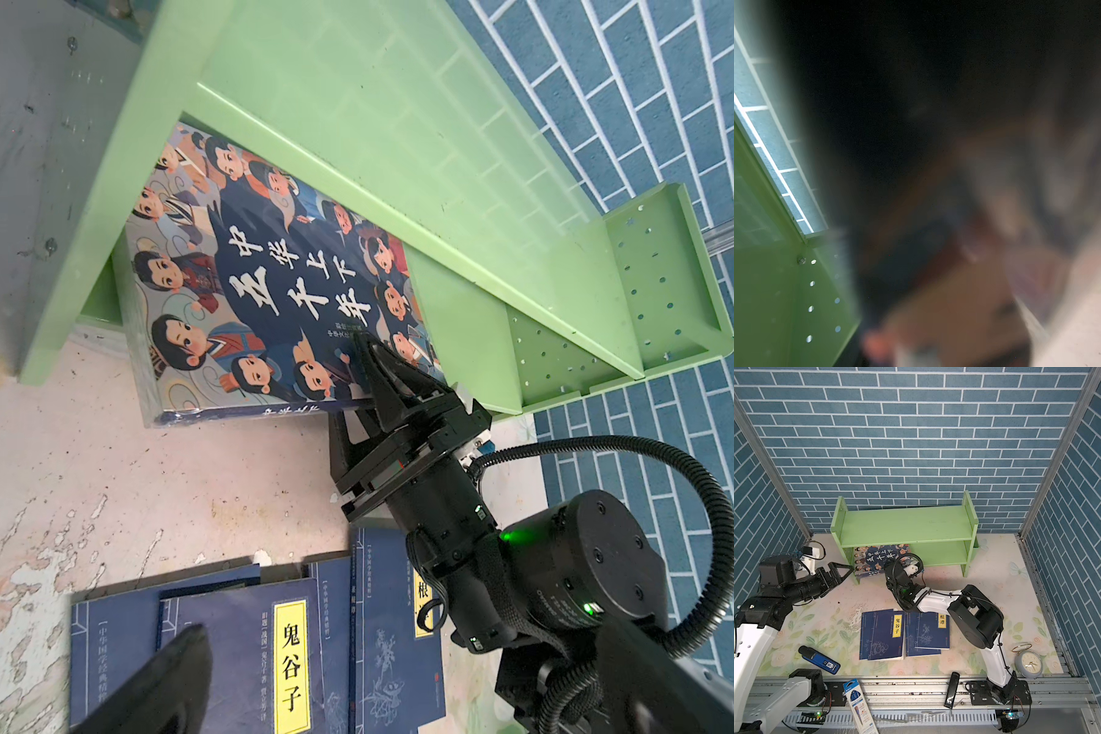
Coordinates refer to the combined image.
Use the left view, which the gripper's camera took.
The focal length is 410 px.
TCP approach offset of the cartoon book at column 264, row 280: 20.1 centimetres.
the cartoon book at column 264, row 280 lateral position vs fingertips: 8.3 centimetres left.
